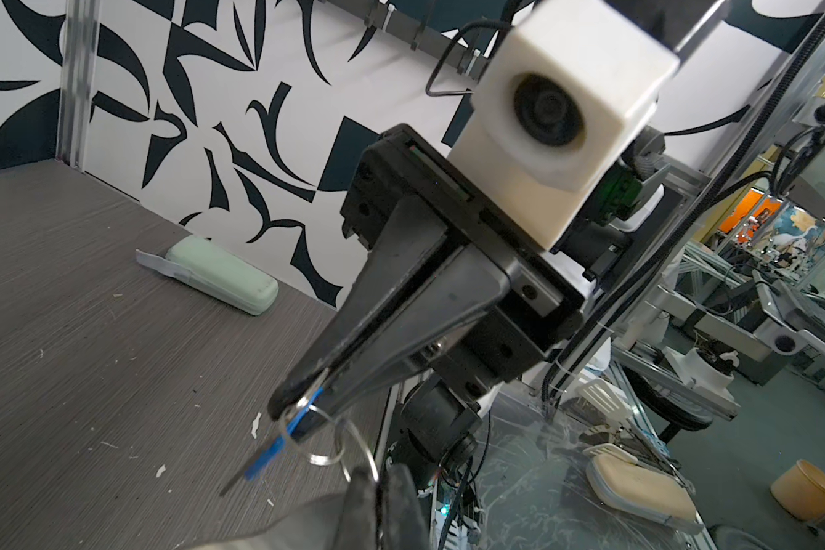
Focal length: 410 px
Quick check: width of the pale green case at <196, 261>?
approx. 7.3 centimetres

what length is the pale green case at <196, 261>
approx. 17.7 centimetres

